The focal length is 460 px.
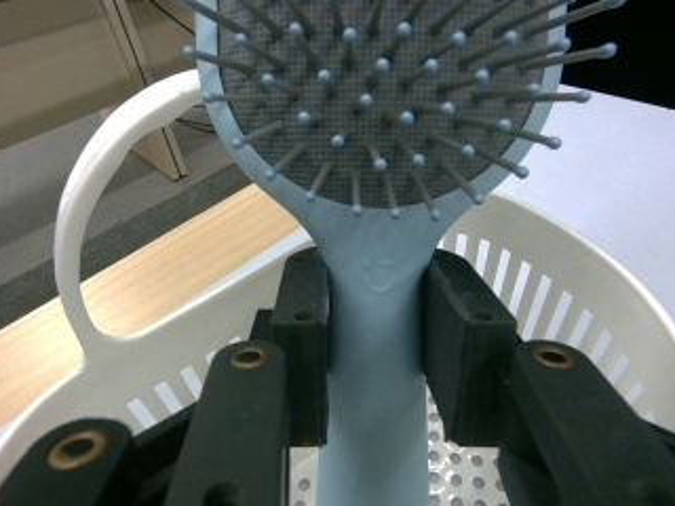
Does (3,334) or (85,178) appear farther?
(3,334)

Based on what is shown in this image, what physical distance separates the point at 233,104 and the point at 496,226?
0.336ft

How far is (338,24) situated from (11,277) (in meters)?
1.583

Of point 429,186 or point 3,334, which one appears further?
point 3,334

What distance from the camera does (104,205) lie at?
1.560 metres

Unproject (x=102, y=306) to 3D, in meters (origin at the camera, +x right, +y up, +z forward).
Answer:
(-0.157, -0.036, 0.303)

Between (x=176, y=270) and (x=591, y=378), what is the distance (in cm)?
29.9

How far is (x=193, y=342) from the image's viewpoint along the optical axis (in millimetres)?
134

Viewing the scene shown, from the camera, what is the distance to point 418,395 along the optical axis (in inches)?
3.78

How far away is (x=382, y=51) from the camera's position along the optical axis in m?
0.075

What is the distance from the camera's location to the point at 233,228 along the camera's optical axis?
1.156 ft

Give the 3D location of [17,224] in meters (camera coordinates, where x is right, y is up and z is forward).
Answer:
(-1.075, 0.096, 1.524)

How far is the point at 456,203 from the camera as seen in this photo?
0.083m

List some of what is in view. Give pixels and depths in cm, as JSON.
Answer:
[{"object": "loop handle", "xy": [81, 197], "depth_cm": 8.7}]

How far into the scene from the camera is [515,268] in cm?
15.3

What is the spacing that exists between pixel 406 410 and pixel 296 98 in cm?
6.5

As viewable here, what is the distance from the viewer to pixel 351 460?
0.096 metres
